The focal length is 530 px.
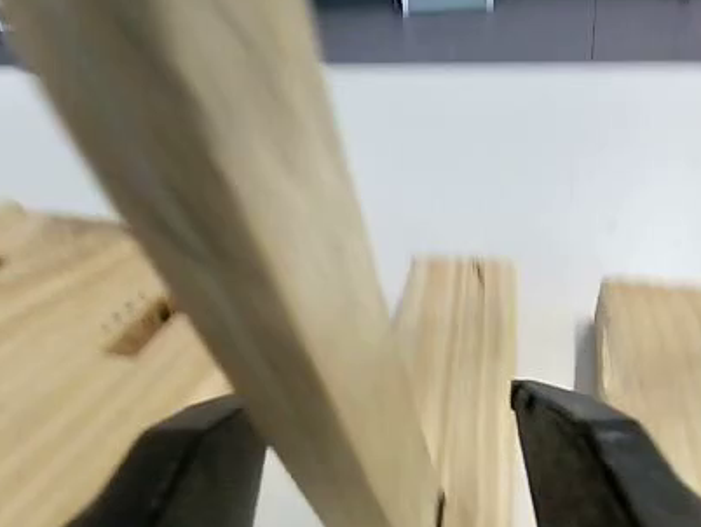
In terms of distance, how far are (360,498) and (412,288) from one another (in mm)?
129

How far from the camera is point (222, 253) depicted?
0.185 ft

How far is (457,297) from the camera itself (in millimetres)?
192

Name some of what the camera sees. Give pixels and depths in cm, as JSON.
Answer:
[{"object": "crossbar", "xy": [225, 173], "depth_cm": 5.5}, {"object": "slotted leg", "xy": [462, 323], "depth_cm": 17.9}]

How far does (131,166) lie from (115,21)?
1.2 centimetres

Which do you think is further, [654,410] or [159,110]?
[654,410]

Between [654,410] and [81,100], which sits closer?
[81,100]

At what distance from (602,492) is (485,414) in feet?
0.29

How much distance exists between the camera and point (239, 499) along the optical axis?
0.249ft

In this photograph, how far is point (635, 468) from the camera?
58 mm

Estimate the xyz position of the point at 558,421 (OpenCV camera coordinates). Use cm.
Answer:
(3.0, 2.2, 7.1)

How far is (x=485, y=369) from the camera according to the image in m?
0.16

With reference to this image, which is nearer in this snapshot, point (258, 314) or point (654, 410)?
point (258, 314)

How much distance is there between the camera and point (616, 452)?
2.35 inches

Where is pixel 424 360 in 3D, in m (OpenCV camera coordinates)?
(0.024, 0.031, 0.168)

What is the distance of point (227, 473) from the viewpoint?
0.07 meters

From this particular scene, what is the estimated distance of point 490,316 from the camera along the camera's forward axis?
0.18 m
